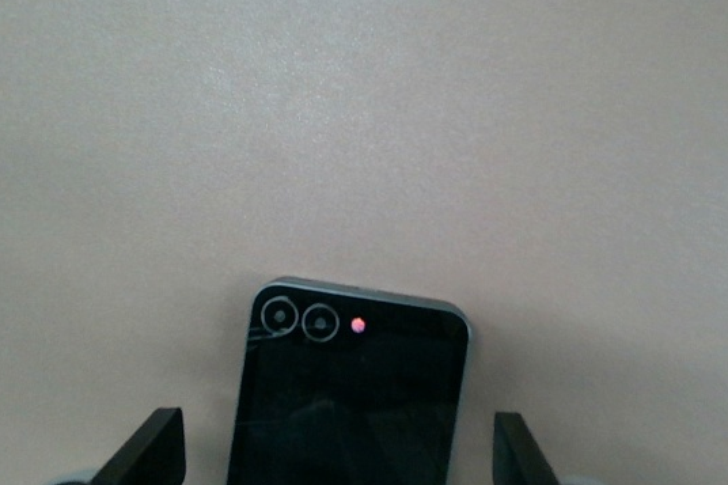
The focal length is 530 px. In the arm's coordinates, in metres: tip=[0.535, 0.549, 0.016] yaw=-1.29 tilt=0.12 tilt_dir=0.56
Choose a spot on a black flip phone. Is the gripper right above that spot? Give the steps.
Black flip phone: at (349, 393)
Going straight down, the gripper lands at: (345, 419)
Offset right in the picture ≈ 0.001 m
Offset up in the picture ≈ 0.008 m
Picture right, in the arm's axes = (cos(yaw), sin(yaw)) = (cos(-1.29), sin(-1.29)) = (0.277, -0.961)
Picture up, in the arm's axes = (-sin(yaw), cos(yaw)) = (0.961, 0.277)
Move = offset right * picture right + offset up * picture up = 0.001 * (0.277, -0.961) + 0.008 * (0.961, 0.277) = (0.008, 0.001) m
New position = tip + move = (0.535, 0.549) + (0.008, 0.001) = (0.543, 0.550) m
Length of the move = sqrt(0.008^2 + 0.001^2) = 0.008 m
Lined up (within 0.02 m)? 0.008 < 0.02, so yes
